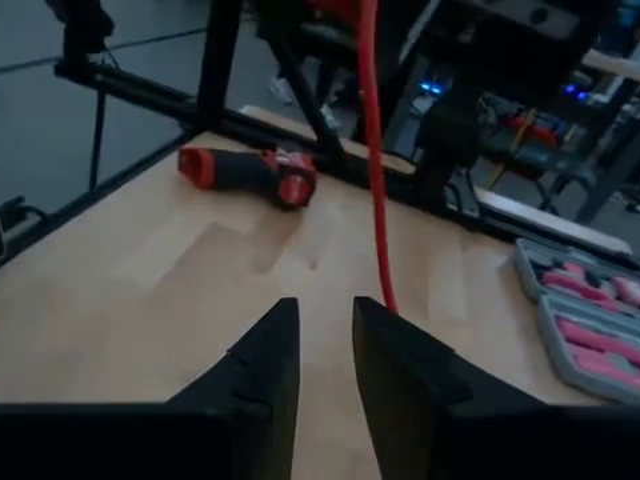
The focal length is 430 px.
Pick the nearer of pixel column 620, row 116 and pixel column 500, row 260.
Pixel column 500, row 260 is closest.
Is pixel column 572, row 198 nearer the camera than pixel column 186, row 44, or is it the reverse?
The closer one is pixel column 572, row 198.
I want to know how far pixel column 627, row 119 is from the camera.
2.56 metres.
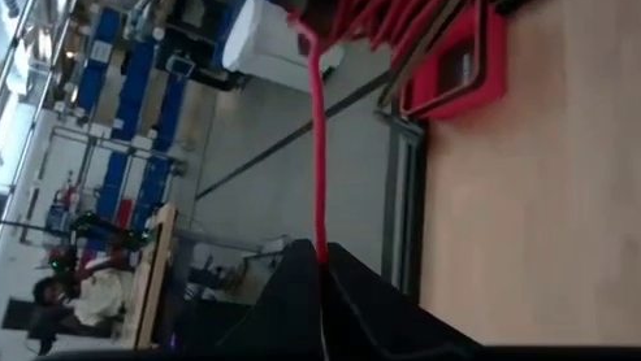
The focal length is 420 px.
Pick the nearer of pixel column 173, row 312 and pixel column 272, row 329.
Pixel column 272, row 329 is closest.
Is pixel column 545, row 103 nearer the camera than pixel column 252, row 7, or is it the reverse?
The closer one is pixel column 545, row 103.
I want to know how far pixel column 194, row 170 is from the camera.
5.08 metres.
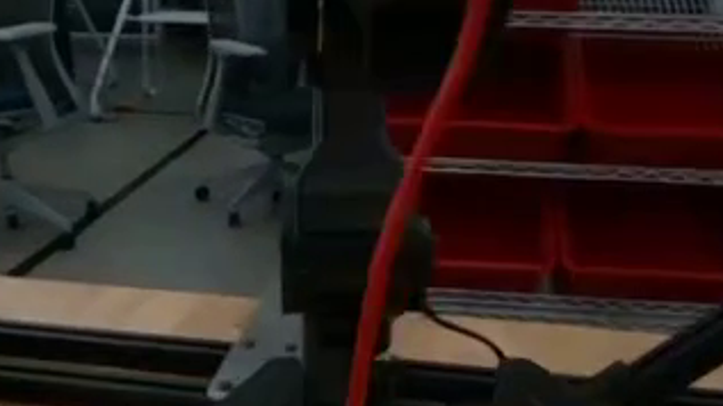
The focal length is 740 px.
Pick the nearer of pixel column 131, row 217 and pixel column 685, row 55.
Pixel column 685, row 55 is closest.
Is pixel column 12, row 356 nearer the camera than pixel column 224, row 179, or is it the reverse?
The closer one is pixel column 12, row 356.
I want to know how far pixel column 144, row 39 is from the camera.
4.82 metres.
